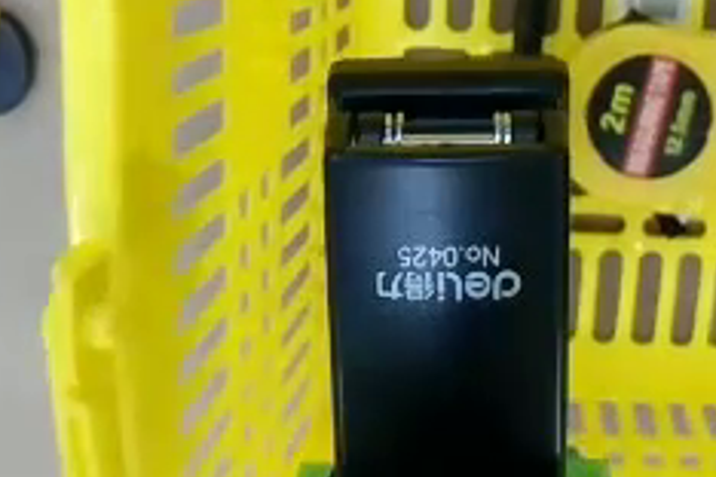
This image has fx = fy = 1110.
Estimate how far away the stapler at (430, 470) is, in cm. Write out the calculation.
True span ≈ 2.4 cm
Endpoints: (335, 470), (561, 470)
Span in pixels = 561 - 335 = 226 px
Depth = focal length * true span / span in pixels = 1110 * 2.4 / 226 = 11.8 cm
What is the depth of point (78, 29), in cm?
17.8
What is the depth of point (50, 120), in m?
0.374
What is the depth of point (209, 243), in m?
0.229
